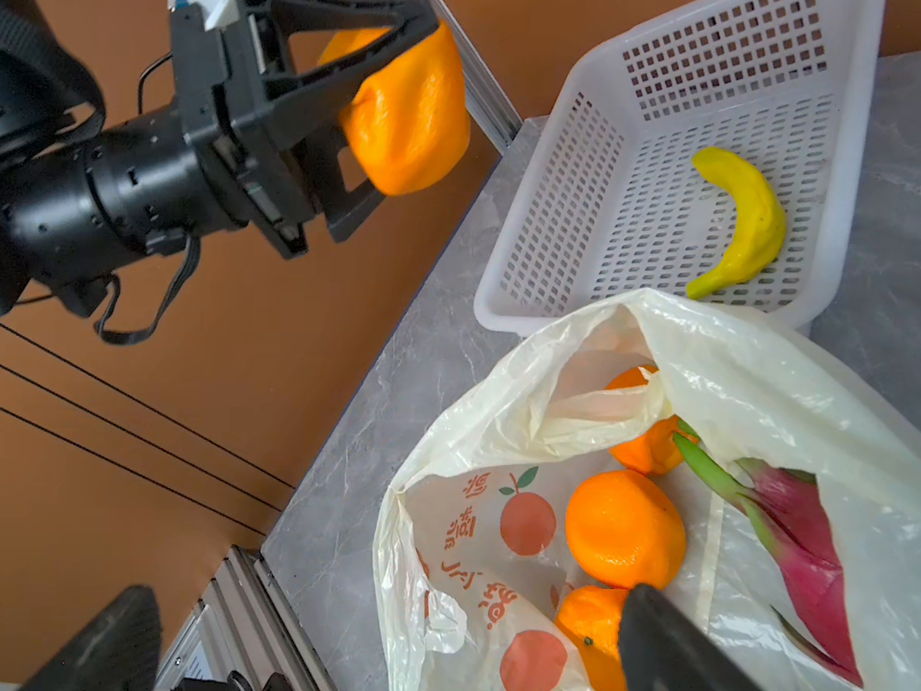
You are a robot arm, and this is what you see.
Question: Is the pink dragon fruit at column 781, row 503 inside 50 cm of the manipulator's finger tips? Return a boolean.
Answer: true

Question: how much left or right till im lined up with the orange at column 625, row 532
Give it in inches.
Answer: Probably 6 in to the right.

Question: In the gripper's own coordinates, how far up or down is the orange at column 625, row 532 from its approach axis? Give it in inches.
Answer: Move 7 in down.

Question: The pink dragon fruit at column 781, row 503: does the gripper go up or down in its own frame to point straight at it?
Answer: You'd move down.

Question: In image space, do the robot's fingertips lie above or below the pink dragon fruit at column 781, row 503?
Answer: The robot's fingertips appear below the pink dragon fruit at column 781, row 503 in the photo.

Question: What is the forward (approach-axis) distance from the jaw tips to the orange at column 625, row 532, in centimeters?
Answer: Something like 19 cm.

